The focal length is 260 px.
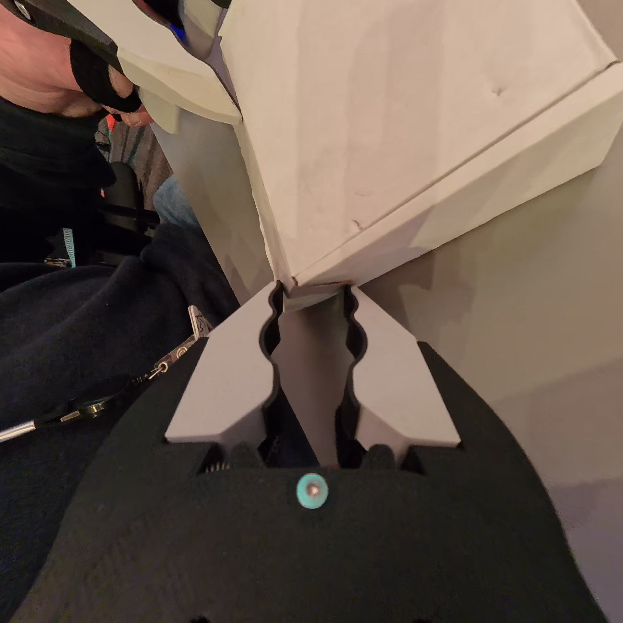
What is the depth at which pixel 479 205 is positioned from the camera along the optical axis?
9.3 cm

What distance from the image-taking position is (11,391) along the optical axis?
0.158 meters

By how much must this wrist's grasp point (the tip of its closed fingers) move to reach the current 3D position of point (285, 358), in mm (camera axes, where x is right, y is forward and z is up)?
(-21, 55, -52)

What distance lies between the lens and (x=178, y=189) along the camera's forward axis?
351 millimetres

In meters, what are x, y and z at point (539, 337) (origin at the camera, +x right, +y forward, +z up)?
(0.091, 0.105, -0.010)

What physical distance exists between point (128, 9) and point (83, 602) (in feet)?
0.671

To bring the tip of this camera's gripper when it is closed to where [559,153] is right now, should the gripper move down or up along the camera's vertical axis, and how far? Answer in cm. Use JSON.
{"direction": "up", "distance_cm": 2.9}

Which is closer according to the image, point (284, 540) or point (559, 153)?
point (284, 540)

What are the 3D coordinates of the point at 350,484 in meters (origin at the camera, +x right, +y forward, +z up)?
(0.008, 0.051, -0.033)

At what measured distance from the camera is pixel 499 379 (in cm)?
11.5

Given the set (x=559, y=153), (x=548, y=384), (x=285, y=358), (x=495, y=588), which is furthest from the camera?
(x=285, y=358)

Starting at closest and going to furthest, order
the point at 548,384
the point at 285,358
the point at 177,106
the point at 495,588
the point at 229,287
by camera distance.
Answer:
the point at 495,588 < the point at 548,384 < the point at 177,106 < the point at 285,358 < the point at 229,287

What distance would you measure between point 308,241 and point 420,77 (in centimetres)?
6.3

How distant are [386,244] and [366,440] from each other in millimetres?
69

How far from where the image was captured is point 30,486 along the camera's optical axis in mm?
146

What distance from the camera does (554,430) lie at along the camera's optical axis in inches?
4.07

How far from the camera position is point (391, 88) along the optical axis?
0.086m

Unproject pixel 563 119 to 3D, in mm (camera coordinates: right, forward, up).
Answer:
(58, 60, 44)

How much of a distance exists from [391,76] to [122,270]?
26.7cm

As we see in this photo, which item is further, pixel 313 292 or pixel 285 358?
pixel 285 358

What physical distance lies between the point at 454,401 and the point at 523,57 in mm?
88

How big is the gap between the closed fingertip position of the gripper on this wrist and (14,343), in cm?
20.5

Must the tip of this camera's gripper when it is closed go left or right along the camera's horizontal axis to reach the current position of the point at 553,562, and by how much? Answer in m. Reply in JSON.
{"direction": "right", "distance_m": 0.041}

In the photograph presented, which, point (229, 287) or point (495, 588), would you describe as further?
point (229, 287)

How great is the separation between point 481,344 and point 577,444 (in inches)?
1.85

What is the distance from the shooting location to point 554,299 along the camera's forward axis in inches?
3.99

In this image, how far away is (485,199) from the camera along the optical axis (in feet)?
0.290
